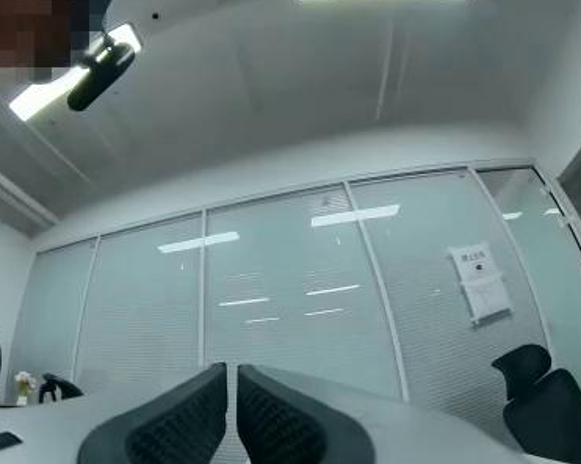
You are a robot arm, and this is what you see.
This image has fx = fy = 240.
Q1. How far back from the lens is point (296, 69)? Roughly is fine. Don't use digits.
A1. Seven feet.

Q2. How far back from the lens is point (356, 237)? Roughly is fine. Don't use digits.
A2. Five feet.

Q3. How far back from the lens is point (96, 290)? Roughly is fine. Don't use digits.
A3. Five feet.

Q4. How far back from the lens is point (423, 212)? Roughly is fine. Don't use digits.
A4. Six feet.

